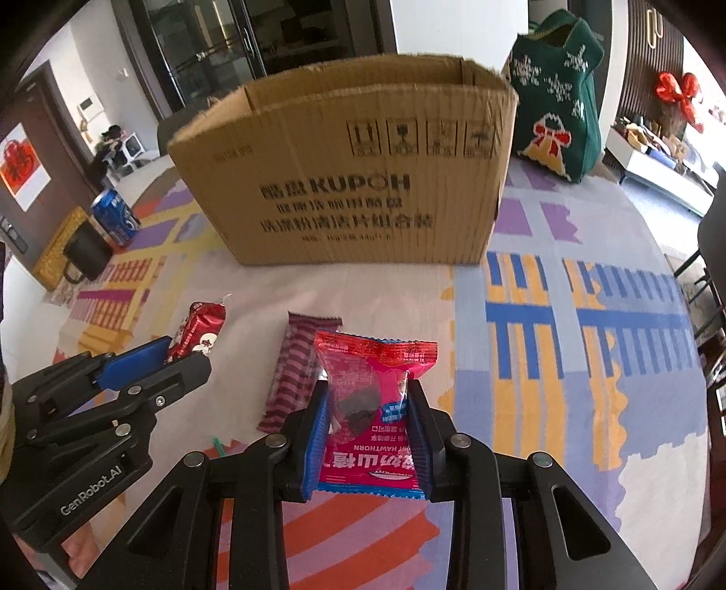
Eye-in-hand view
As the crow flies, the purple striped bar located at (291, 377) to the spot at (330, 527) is 11.0 centimetres.
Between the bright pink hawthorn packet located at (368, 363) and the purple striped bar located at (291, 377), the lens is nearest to the bright pink hawthorn packet.
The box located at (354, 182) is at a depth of 16.4 centimetres.
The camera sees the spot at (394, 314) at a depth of 21.5 centimetres.
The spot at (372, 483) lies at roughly 9.2 centimetres from the camera.
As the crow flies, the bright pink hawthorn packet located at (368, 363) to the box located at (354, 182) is 11.6 centimetres.
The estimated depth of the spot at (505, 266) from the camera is 22.3 centimetres.
